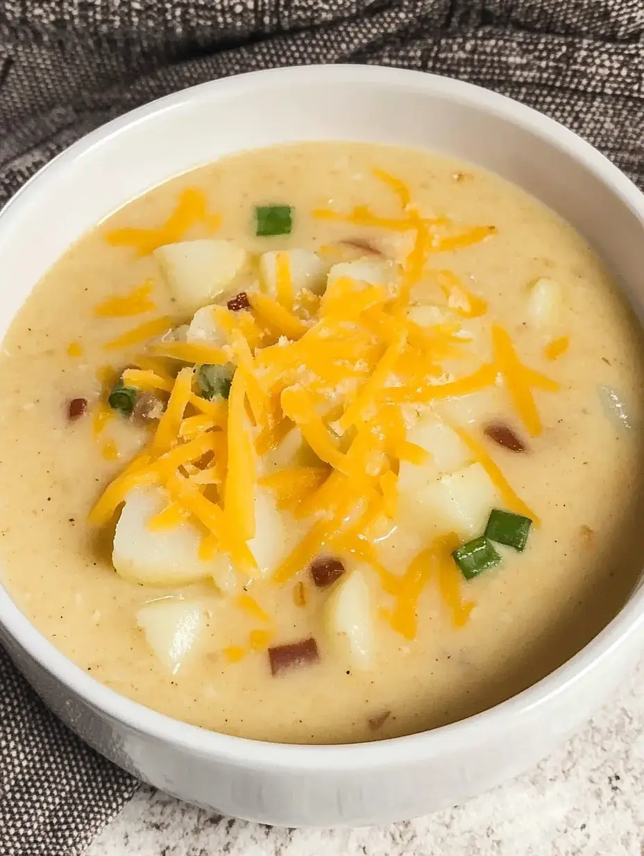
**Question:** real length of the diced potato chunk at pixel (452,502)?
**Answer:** roughly 0.8 in

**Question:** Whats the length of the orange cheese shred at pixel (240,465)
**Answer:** roughly 1.3 in

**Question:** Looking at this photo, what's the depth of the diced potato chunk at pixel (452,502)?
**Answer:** roughly 12.2 in

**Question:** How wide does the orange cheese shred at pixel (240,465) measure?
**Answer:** roughly 0.2 in

